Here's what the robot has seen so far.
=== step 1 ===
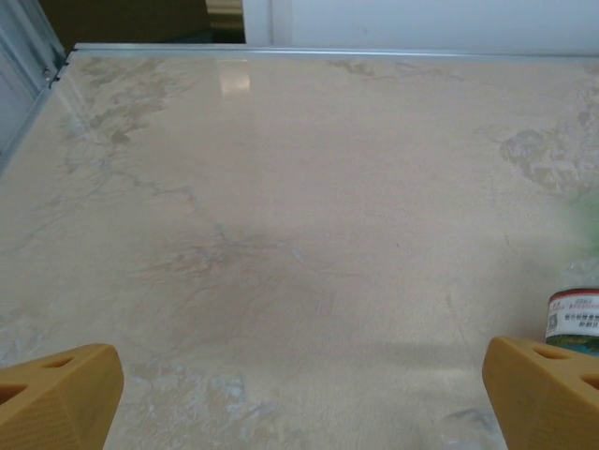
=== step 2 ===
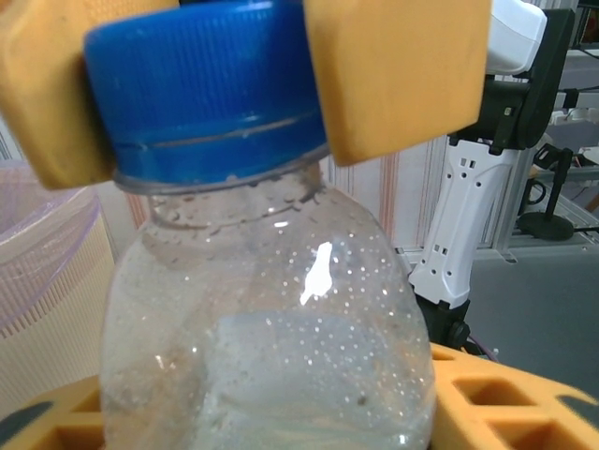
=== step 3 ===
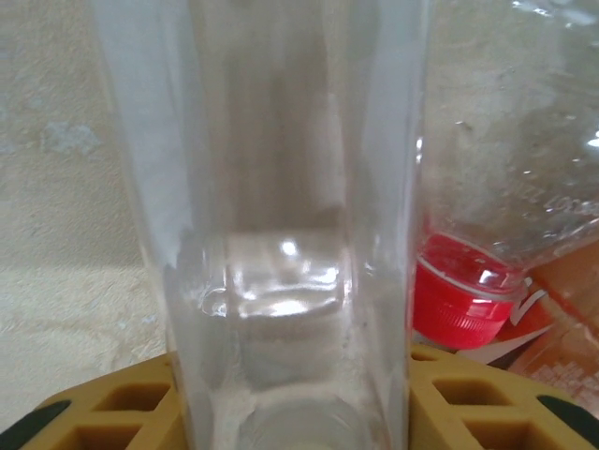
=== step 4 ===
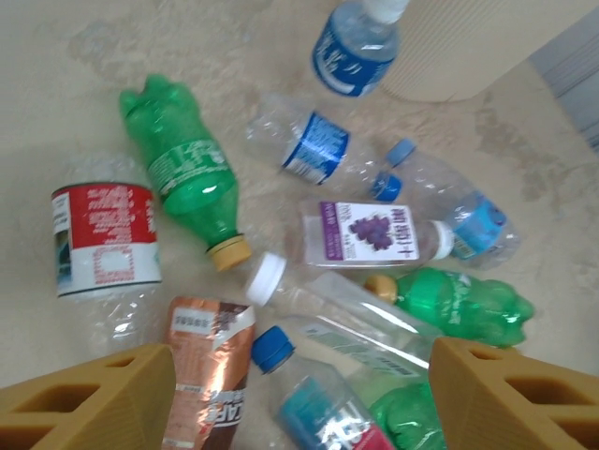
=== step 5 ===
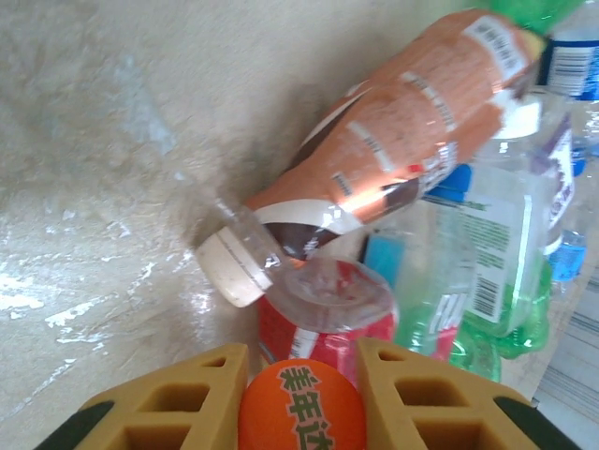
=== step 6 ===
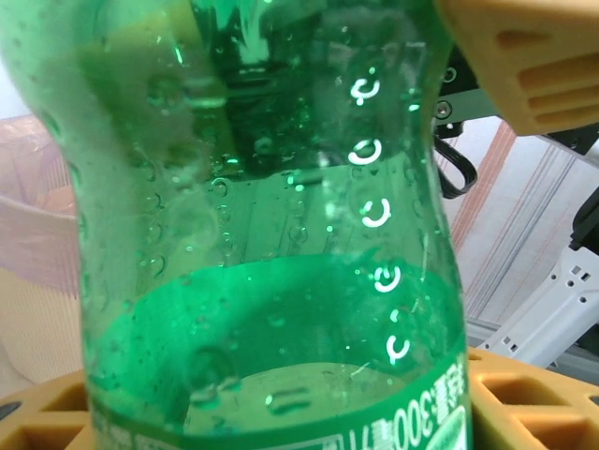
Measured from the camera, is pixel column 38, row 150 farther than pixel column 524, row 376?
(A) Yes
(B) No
A
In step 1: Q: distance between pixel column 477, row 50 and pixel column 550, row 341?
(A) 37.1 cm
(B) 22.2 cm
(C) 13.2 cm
A
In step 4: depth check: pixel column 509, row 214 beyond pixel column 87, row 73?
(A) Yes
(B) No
A
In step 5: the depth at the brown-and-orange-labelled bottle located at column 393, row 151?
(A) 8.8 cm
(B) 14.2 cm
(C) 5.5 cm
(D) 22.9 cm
B
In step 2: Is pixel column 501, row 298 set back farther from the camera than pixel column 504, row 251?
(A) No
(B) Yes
A
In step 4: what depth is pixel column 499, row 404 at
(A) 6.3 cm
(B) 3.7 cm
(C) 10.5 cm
A
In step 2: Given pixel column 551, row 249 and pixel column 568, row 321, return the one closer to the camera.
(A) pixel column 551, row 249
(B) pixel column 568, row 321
B
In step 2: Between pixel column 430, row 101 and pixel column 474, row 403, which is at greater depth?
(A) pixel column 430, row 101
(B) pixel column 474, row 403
B
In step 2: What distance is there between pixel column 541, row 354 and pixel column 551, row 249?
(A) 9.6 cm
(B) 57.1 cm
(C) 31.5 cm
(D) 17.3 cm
C
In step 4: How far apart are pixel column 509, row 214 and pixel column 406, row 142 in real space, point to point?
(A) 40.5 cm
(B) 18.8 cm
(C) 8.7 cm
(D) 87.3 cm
B
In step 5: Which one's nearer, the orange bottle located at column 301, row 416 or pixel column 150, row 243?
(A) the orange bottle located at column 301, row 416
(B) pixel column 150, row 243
A
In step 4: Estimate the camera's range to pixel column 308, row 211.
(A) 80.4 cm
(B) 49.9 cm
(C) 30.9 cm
C
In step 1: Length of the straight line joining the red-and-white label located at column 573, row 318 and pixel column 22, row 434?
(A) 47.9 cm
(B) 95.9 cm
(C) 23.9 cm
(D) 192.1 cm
C
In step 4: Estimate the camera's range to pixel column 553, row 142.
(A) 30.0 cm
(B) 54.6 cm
B
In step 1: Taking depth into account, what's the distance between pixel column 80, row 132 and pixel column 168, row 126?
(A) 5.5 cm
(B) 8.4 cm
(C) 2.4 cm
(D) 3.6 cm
B
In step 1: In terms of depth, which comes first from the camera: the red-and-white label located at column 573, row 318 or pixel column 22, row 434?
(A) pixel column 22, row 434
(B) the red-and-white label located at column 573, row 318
A
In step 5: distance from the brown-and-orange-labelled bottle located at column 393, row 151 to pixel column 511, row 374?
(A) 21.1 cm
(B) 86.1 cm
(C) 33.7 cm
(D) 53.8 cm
D
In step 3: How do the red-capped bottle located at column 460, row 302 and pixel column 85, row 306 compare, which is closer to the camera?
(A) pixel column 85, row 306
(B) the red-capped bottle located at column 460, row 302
B
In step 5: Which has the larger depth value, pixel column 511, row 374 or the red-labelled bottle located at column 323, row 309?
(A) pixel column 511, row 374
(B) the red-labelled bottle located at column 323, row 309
A
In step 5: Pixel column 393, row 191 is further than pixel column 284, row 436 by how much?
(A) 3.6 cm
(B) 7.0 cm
B
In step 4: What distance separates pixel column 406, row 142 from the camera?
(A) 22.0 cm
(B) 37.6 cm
B
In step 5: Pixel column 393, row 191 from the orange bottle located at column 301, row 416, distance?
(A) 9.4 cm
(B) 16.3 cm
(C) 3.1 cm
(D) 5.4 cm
A
